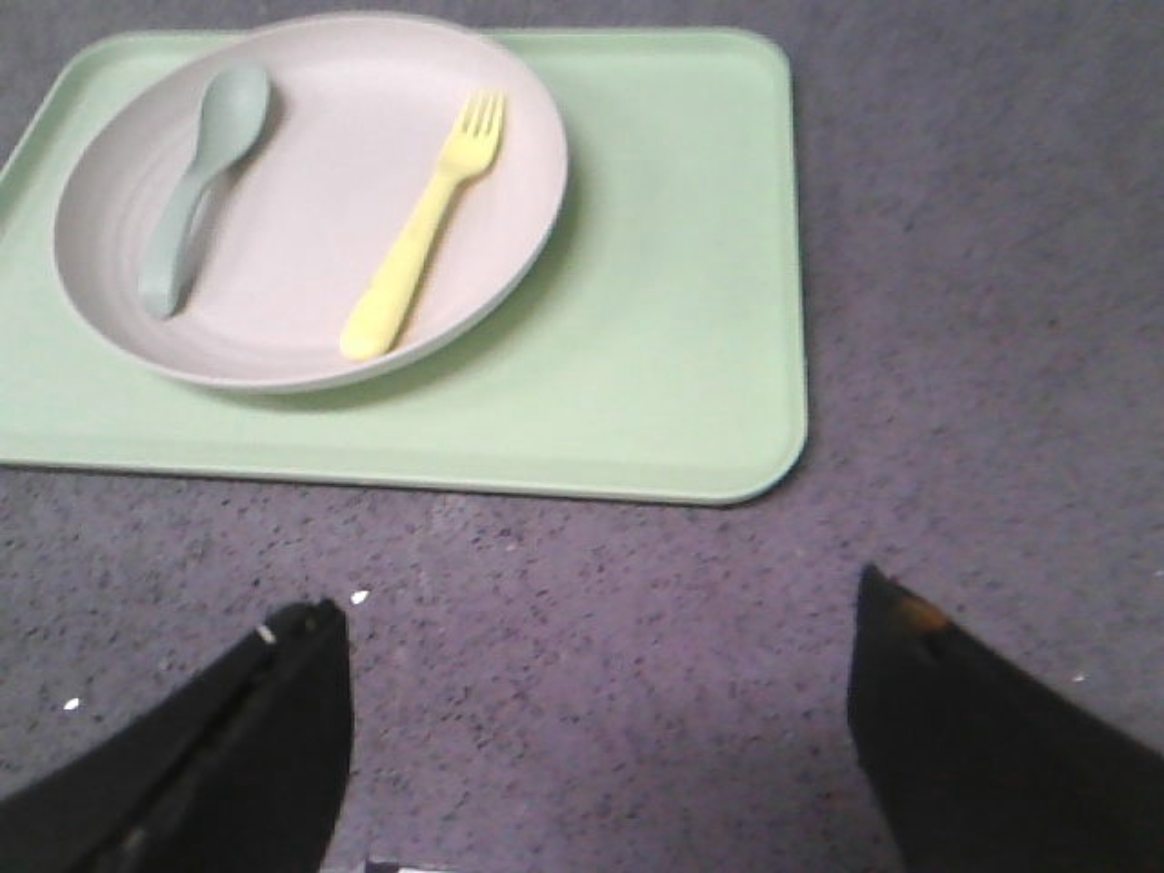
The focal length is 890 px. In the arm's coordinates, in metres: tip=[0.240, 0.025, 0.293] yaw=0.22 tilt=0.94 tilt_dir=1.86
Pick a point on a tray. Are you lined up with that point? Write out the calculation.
Tray: at (637, 373)
Going straight down, the gripper lands at: (661, 857)
Offset right in the image ≈ 0.001 m
Offset up in the image ≈ 0.171 m
Image right, in the arm's axes = (cos(yaw), sin(yaw)) = (cos(0.22), sin(0.22)) = (0.976, 0.218)
Image up, in the arm's axes = (-sin(yaw), cos(yaw)) = (-0.218, 0.976)
Move = offset right × image right + offset up × image up = 0.001 × (0.976, 0.218) + 0.171 × (-0.218, 0.976) = (-0.036, 0.167) m
Target = tip + move = (0.240, 0.025) + (-0.036, 0.167) = (0.204, 0.192) m
Length of the move = √((-0.036)² + 0.167²) = 0.171 m
Lined up (within 0.02 m)? 0.171 ≥ 0.02, so no
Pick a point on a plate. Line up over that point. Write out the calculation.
Plate: at (297, 231)
Going straight down, the gripper lands at: (661, 857)
Offset right in the image ≈ -0.149 m
Offset up in the image ≈ 0.259 m
Image right, in the arm's axes = (cos(yaw), sin(yaw)) = (cos(0.22), sin(0.22)) = (0.976, 0.218)
Image up, in the arm's axes = (-sin(yaw), cos(yaw)) = (-0.218, 0.976)
Move = offset right × image right + offset up × image up = -0.149 × (0.976, 0.218) + 0.259 × (-0.218, 0.976) = (-0.202, 0.220) m
Target = tip + move = (0.240, 0.025) + (-0.202, 0.220) = (0.038, 0.245) m
Length of the move = √((-0.202)² + 0.220²) = 0.299 m
Lined up to begin with (within 0.02 m)? 0.299 ≥ 0.02, so no
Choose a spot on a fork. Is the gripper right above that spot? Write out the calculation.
Fork: at (466, 155)
Going straight down, the gripper lands at: (661, 857)
Offset right in the image ≈ -0.072 m
Offset up in the image ≈ 0.296 m
Image right, in the arm's axes = (cos(yaw), sin(yaw)) = (cos(0.22), sin(0.22)) = (0.976, 0.218)
Image up, in the arm's axes = (-sin(yaw), cos(yaw)) = (-0.218, 0.976)
Move = offset right × image right + offset up × image up = -0.072 × (0.976, 0.218) + 0.296 × (-0.218, 0.976) = (-0.135, 0.273) m
Target = tip + move = (0.240, 0.025) + (-0.135, 0.273) = (0.105, 0.298) m
Length of the move = √((-0.135)² + 0.273²) = 0.305 m
Lined up (within 0.02 m)? 0.305 ≥ 0.02, so no
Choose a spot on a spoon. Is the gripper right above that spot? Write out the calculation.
Spoon: at (237, 99)
Going straight down, the gripper lands at: (661, 857)
Offset right in the image ≈ -0.183 m
Offset up in the image ≈ 0.332 m
Image right, in the arm's axes = (cos(yaw), sin(yaw)) = (cos(0.22), sin(0.22)) = (0.976, 0.218)
Image up, in the arm's axes = (-sin(yaw), cos(yaw)) = (-0.218, 0.976)
Move = offset right × image right + offset up × image up = -0.183 × (0.976, 0.218) + 0.332 × (-0.218, 0.976) = (-0.251, 0.284) m
Target = tip + move = (0.240, 0.025) + (-0.251, 0.284) = (-0.011, 0.309) m
Length of the move = √((-0.251)² + 0.284²) = 0.379 m
Lined up (within 0.02 m)? 0.379 ≥ 0.02, so no
